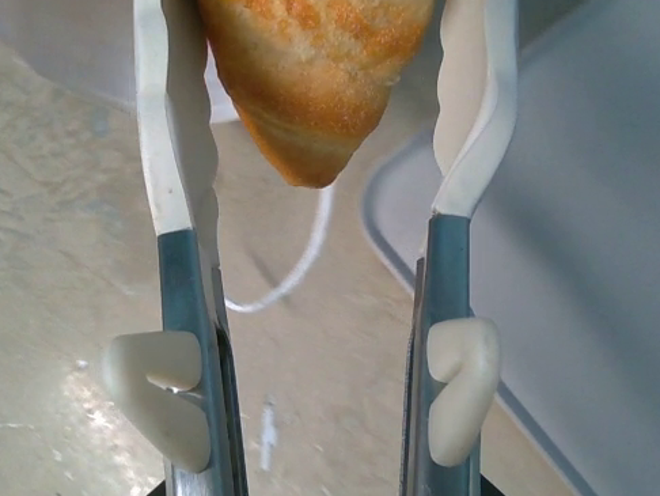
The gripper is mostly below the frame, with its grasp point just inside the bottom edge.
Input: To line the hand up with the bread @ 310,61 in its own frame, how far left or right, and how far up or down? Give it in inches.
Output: 0.1 in left, 2.7 in up
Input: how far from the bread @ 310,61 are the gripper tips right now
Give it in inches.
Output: 3.4 in
